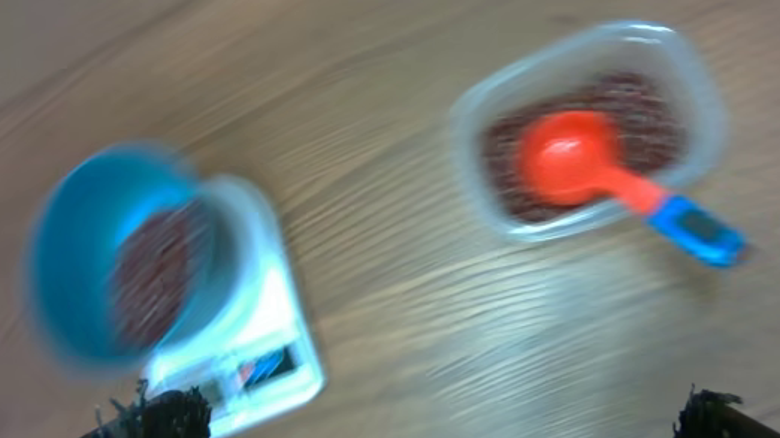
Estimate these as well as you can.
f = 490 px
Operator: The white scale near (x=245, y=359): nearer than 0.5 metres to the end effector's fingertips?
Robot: Yes
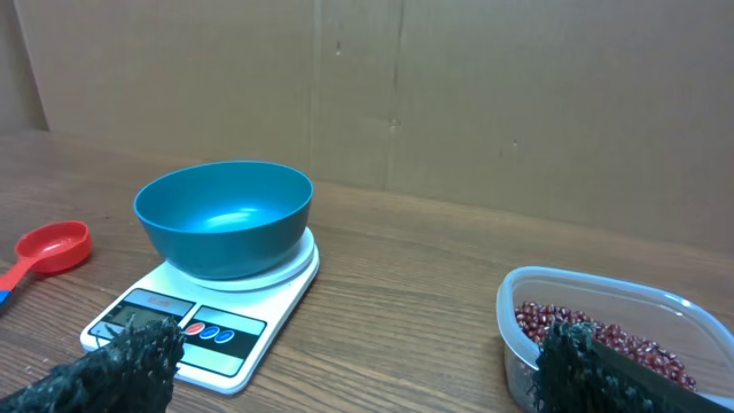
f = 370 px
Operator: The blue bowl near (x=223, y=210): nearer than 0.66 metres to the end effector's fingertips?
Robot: Yes
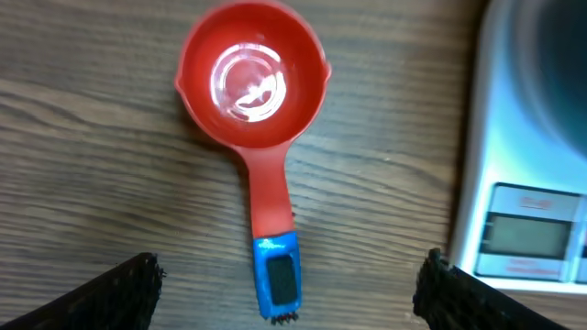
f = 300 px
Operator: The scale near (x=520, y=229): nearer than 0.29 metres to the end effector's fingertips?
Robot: Yes
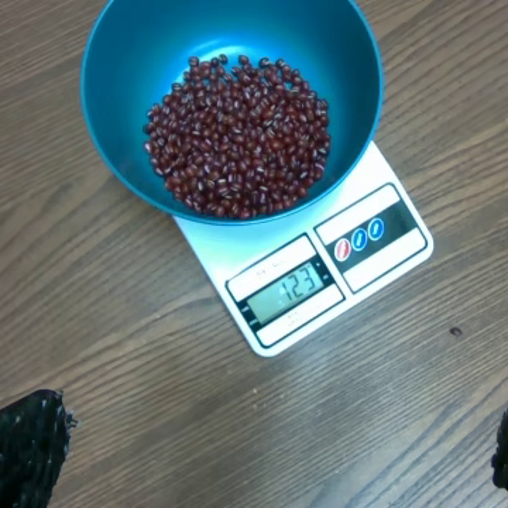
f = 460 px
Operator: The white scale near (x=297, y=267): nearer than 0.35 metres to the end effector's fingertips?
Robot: Yes
